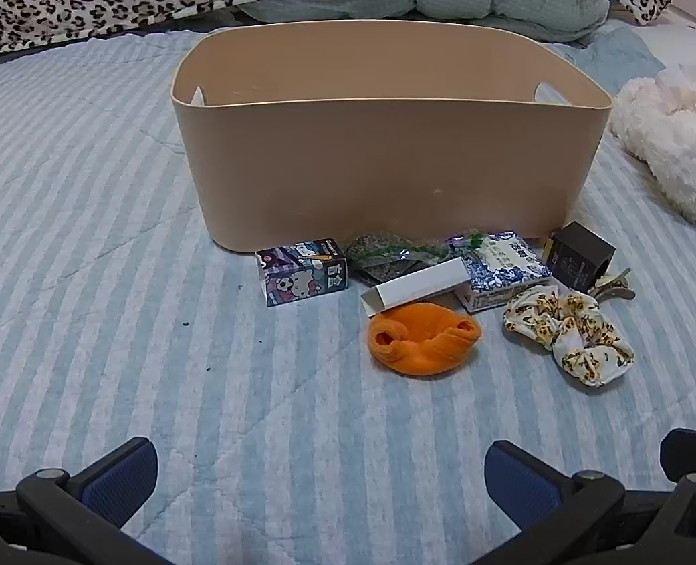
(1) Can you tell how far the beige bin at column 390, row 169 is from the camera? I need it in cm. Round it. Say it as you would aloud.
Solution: Twenty-nine centimetres.
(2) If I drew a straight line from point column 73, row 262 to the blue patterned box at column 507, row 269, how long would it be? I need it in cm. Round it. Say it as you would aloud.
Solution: Twenty-nine centimetres.
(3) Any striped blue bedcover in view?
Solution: Yes.
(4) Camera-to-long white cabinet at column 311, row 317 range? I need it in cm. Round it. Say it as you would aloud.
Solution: No long white cabinet visible.
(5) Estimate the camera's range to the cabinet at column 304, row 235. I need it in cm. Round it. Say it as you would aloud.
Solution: Not visible.
